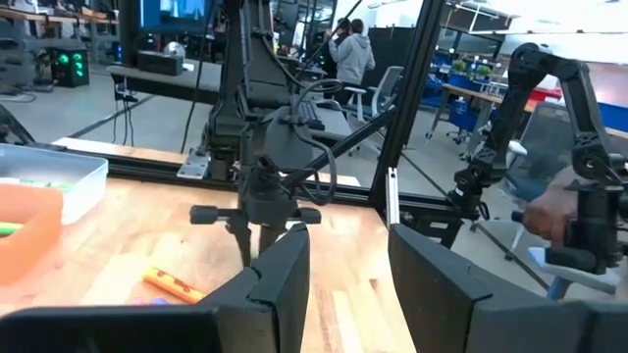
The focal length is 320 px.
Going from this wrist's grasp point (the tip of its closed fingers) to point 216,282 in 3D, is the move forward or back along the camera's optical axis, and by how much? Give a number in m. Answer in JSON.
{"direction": "forward", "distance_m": 0.321}

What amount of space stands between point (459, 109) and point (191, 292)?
16.296 ft

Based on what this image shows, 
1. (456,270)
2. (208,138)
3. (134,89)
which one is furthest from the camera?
(134,89)

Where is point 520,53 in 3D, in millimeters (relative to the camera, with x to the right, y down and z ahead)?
(430, -266, 663)

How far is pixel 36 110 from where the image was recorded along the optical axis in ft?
10.227

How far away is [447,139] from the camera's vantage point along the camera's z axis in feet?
17.287

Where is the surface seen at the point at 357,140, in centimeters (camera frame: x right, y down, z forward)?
(8.7, -8.2, 67.6)

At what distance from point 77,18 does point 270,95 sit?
5327mm

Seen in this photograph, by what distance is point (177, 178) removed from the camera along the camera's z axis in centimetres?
65.2

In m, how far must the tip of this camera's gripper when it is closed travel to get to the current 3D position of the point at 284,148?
0.276

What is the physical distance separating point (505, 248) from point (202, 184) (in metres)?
2.487

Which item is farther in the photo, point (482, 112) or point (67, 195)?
point (482, 112)

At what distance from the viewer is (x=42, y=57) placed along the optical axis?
3.797 m

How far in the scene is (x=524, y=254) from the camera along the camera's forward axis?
239.5cm

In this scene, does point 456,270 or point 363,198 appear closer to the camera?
point 456,270

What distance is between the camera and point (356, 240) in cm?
60.2

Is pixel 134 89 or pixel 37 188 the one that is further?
pixel 134 89

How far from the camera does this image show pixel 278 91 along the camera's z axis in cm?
45.6

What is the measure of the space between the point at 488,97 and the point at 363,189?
3.990m

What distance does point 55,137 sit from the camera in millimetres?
2646

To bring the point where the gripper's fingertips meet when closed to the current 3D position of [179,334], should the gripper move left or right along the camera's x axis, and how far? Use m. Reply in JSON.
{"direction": "left", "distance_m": 0.026}

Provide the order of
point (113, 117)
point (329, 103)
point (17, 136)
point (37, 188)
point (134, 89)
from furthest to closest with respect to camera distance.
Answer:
1. point (113, 117)
2. point (17, 136)
3. point (329, 103)
4. point (134, 89)
5. point (37, 188)

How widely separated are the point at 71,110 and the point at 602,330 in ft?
13.988

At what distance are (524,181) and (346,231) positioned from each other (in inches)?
90.71

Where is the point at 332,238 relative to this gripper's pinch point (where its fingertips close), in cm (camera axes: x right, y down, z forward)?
(1.9, 9.1, 48.2)

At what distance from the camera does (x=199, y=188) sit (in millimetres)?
662

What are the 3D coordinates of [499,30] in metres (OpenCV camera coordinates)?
(2.638, -2.138, 4.520)
